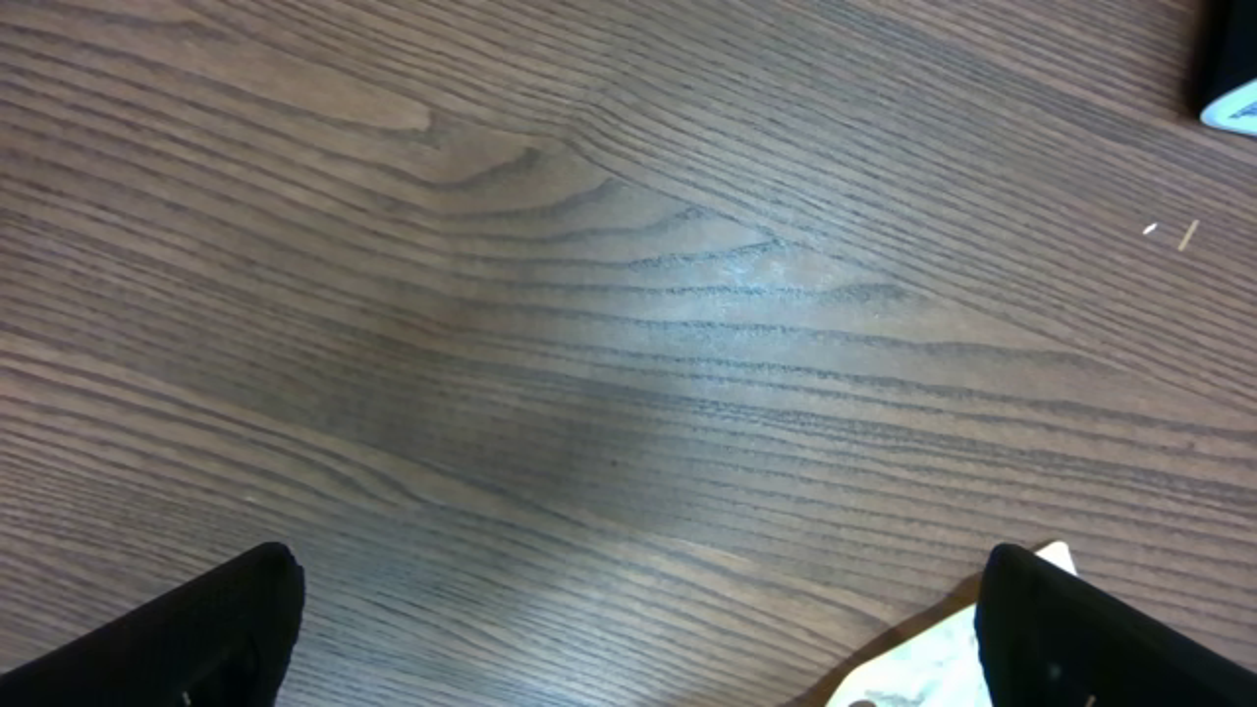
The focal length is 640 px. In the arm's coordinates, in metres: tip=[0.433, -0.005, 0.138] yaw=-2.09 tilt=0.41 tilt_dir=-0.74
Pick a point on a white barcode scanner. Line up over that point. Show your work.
White barcode scanner: at (1224, 114)
Going straight down, the gripper lands at: (591, 422)
Offset right in the image ≈ 0.237 m
Offset up in the image ≈ 0.120 m
Image right, in the arm's axes = (cos(yaw), sin(yaw)) = (cos(-2.09), sin(-2.09)) = (-0.496, -0.868)
Image up, in the arm's axes = (-sin(yaw), cos(yaw)) = (0.868, -0.496)
Move = offset right · image right + offset up · image up = 0.237 · (-0.496, -0.868) + 0.120 · (0.868, -0.496) = (-0.013, -0.265) m
Target = tip + move = (0.433, -0.005) + (-0.013, -0.265) = (0.420, -0.270) m
Distance to move = √((-0.013)² + (-0.265)²) = 0.265 m
Lined up already (within 0.02 m)? 0.265 ≥ 0.02, so no
